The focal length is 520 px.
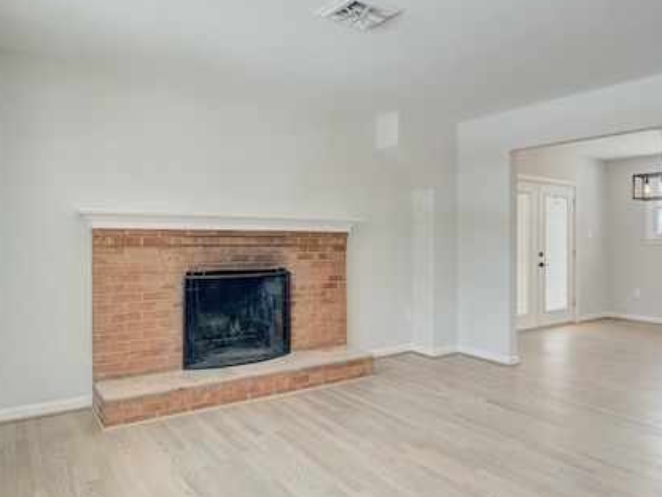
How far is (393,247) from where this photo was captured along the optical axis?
5.38m

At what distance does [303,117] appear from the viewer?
481 cm

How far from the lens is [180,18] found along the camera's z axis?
291 cm

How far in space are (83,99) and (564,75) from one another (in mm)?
3512

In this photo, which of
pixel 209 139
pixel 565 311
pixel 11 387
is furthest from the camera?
pixel 565 311

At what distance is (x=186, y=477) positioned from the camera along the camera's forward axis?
2793 millimetres

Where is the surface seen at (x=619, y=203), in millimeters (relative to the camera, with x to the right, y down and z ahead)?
(4547, -715, 7754)

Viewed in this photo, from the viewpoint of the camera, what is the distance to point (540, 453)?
9.68 ft

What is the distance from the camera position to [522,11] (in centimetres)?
266

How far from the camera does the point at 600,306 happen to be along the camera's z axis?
309 inches

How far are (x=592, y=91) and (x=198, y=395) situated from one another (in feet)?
12.8

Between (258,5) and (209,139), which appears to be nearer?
(258,5)

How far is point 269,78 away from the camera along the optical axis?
3.94m

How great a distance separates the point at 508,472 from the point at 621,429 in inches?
43.2

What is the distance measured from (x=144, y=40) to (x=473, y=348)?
4085 millimetres

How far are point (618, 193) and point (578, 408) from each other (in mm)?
5299

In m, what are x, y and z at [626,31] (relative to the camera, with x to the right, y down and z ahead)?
(1.72, -1.26, 2.84)

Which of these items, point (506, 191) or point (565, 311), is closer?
point (506, 191)

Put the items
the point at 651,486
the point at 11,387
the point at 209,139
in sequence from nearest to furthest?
the point at 651,486, the point at 11,387, the point at 209,139

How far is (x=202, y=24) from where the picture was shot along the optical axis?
2.98m

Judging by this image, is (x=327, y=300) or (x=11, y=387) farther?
(x=327, y=300)

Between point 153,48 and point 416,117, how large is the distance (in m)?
2.58

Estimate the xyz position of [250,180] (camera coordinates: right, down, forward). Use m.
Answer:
(-0.69, -0.59, 4.56)
